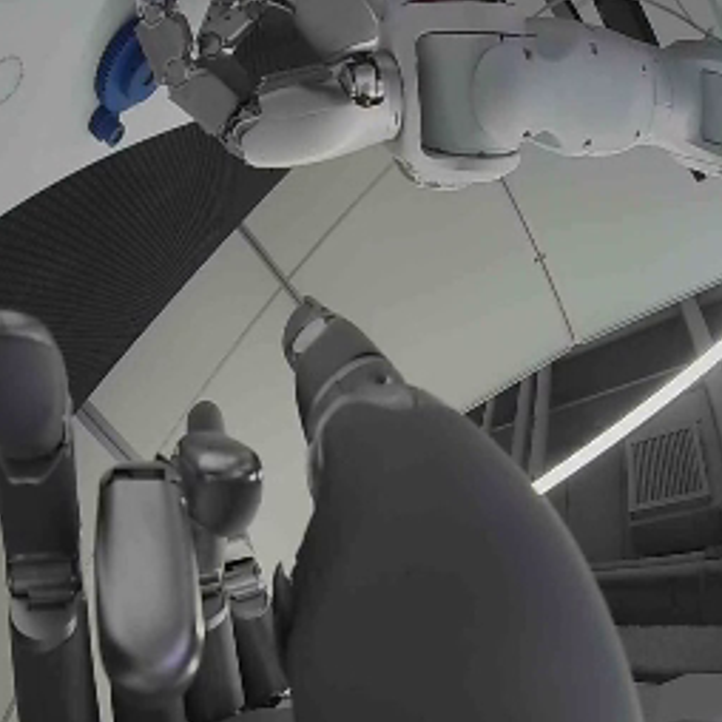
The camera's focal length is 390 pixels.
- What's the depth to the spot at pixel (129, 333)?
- About 0.77 m.
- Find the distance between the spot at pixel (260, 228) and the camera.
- About 1.48 m.
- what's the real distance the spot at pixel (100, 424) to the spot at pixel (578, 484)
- About 3.44 m.
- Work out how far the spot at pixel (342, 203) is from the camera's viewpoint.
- About 1.46 m.
